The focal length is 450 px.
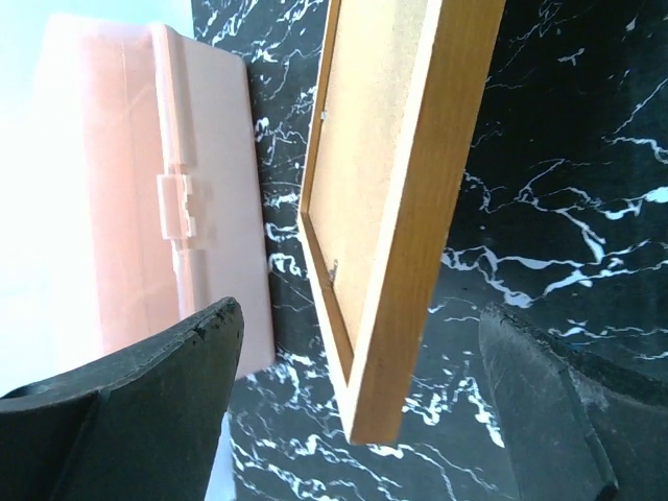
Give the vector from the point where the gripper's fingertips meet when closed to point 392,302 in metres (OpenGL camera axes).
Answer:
(0.013, 0.000, -0.014)

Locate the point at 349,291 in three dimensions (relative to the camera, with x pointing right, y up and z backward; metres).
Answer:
(0.009, -0.024, -0.264)

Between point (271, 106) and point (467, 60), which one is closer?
point (467, 60)

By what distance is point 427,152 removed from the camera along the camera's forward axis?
0.144 meters

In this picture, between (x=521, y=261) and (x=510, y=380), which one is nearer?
(x=510, y=380)

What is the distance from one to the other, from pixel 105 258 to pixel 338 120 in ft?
0.899

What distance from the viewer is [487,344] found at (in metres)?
0.136

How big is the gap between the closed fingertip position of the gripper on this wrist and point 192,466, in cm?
6.7

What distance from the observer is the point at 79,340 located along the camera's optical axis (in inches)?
18.62

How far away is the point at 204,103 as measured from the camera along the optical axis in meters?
0.532

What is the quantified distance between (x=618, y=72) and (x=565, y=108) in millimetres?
34

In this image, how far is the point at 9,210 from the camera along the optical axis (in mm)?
594

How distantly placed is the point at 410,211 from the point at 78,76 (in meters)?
0.445

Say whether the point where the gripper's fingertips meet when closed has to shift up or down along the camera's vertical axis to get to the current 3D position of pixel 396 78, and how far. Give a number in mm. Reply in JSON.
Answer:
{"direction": "up", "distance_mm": 105}

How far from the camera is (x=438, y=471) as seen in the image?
0.375 meters

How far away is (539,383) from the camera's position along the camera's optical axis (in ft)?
0.311

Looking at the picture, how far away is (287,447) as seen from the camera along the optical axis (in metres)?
0.575

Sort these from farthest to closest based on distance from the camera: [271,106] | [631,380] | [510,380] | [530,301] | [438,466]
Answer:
[271,106]
[438,466]
[530,301]
[510,380]
[631,380]

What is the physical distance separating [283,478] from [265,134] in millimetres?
441

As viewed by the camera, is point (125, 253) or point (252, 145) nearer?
point (125, 253)

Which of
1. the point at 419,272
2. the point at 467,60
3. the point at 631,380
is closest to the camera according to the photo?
the point at 631,380

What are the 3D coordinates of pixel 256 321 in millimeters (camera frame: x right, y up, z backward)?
(-93, -86, -553)

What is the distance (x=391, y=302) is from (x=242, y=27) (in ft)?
1.809

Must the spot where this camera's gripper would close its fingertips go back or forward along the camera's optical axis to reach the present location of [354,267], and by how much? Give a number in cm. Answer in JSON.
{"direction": "forward", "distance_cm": 11.3}

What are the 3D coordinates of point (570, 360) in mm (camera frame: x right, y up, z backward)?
(49, -23, -89)

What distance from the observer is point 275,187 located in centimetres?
55.7

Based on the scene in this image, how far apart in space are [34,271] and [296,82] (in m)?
0.416
